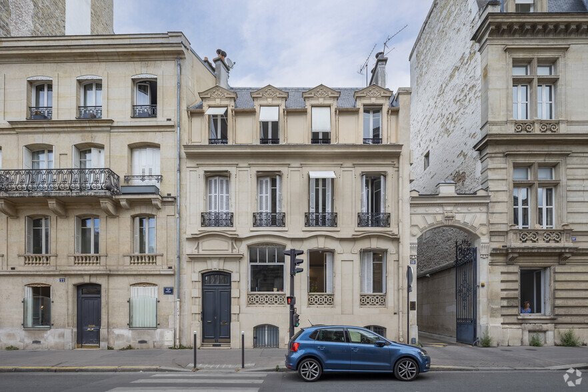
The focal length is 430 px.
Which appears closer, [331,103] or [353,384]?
[353,384]

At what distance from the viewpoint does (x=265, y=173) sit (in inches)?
709

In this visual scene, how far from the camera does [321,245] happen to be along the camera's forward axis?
57.5 feet

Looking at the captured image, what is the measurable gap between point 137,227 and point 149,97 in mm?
5627

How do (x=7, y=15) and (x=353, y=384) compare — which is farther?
(x=7, y=15)

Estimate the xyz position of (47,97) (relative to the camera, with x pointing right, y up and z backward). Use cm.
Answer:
(-1071, 427, -1881)

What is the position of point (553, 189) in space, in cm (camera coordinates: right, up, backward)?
(1075, 29, -1792)

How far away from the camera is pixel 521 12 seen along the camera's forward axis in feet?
59.4

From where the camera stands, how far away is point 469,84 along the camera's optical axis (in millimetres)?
20781

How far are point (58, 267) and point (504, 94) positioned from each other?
1969cm

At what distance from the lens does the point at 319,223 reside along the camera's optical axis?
701 inches

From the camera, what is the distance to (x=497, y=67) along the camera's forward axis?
59.0 ft

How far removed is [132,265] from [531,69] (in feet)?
60.6

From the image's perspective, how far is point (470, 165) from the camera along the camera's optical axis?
65.9ft

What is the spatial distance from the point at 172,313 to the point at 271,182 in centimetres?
663

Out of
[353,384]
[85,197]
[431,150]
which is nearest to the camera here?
[353,384]

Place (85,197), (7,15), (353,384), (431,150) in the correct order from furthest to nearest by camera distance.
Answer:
(431,150) > (7,15) > (85,197) > (353,384)

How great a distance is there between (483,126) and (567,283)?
7188 millimetres

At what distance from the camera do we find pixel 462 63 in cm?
2178

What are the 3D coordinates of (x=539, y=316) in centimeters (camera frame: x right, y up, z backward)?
(980, -481, -1731)

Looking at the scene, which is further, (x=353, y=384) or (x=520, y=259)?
(x=520, y=259)

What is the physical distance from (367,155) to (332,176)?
185 cm

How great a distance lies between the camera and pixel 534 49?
17906mm
